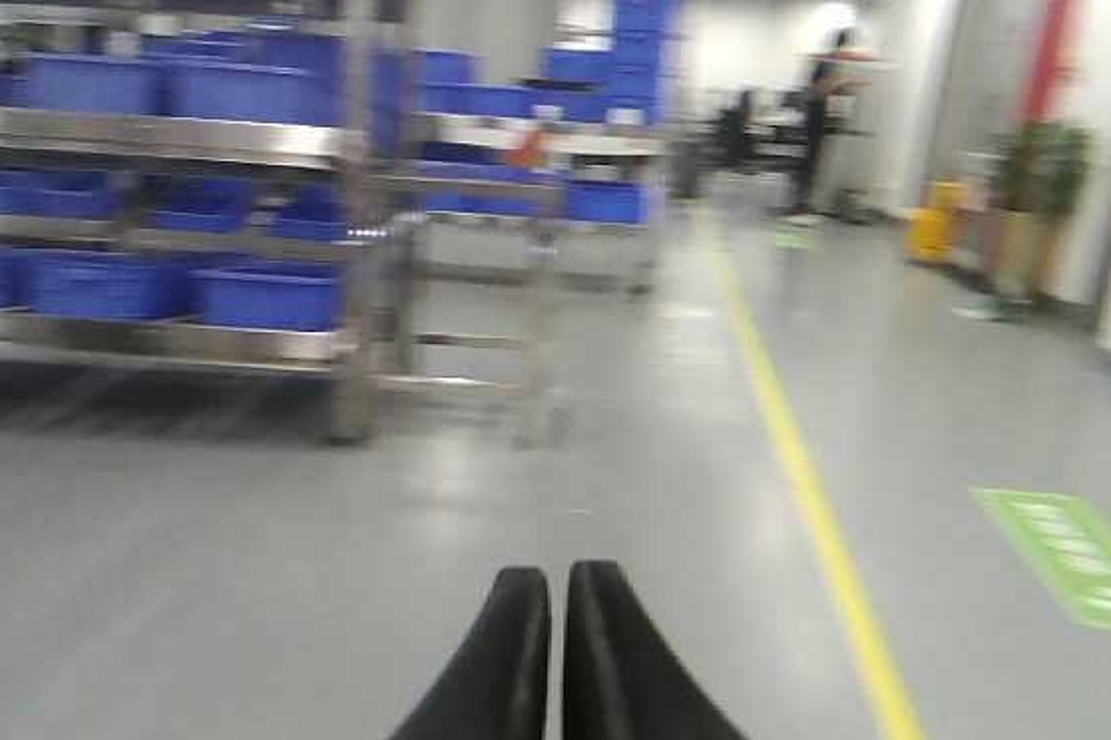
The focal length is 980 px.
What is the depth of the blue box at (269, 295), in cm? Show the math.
True span ≈ 37.3 cm
Edge pixels: (195, 292), (336, 298)
Apparent span = √((336 - 195)² + (298 - 292)²) = 141 px
Depth = focal length × true span / apparent span = 980 × 37.3 / 141 = 259.2 cm
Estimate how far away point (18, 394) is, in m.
3.076
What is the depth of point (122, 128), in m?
2.546
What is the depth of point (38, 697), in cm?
162.8
